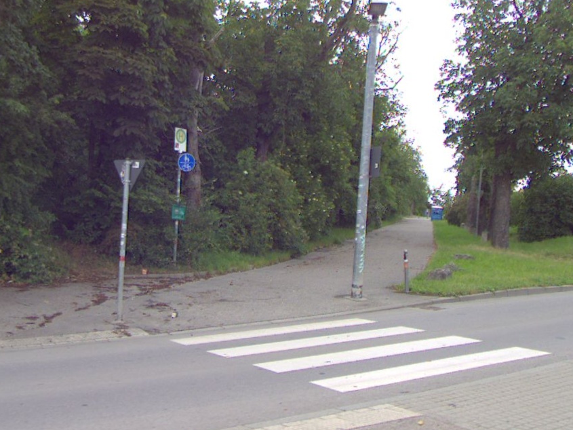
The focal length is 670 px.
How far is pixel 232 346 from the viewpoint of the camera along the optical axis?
8244 mm

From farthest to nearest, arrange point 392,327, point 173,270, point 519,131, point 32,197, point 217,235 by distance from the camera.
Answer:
point 519,131, point 217,235, point 32,197, point 173,270, point 392,327

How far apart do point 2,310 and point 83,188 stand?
6.57m

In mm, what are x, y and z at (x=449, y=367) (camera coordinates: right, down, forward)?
(1725, 1589, 7610)

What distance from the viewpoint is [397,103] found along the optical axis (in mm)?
51380

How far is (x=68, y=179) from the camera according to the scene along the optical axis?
19.1 meters

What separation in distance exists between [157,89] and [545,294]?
9.64 meters

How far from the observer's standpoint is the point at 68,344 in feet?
26.8

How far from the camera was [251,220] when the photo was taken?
19975 mm

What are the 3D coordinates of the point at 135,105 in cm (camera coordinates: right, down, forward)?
(-326, -228, 1415)

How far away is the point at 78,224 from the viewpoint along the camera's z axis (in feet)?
51.8

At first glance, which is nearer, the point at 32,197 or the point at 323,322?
the point at 323,322

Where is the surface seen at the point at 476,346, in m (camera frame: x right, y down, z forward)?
(2.35, 1.61, 8.96)

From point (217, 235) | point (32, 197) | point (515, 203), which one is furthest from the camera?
point (515, 203)

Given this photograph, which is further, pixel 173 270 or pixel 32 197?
pixel 32 197

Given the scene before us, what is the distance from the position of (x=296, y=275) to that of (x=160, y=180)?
16.8ft

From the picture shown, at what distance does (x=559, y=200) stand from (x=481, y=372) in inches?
1333

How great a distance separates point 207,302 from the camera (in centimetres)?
1176

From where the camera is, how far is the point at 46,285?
1202cm

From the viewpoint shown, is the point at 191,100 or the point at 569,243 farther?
the point at 569,243

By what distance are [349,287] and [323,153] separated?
14867mm

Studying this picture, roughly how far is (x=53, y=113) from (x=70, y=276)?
3.33 m

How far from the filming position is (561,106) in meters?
34.4
